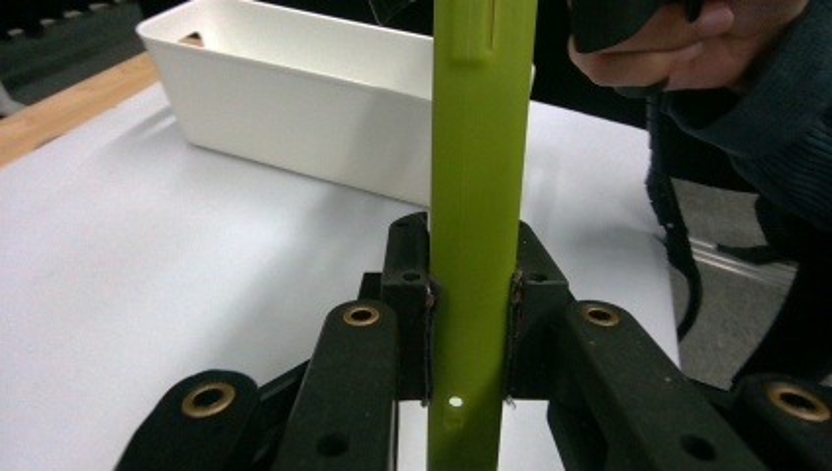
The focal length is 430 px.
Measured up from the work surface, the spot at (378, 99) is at 0.09 m.
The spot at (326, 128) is 0.05 m above the work surface.
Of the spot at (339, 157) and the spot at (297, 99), the spot at (339, 157) is lower.
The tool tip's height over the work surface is 0.14 m.
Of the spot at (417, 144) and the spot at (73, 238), the spot at (73, 238) is lower.
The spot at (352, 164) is 0.03 m above the work surface.
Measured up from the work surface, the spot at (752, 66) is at 0.15 m.
